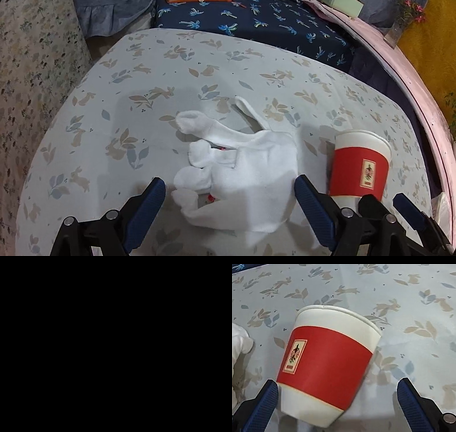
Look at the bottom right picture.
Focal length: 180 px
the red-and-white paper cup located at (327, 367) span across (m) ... 0.063
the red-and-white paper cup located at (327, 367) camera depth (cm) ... 12.1
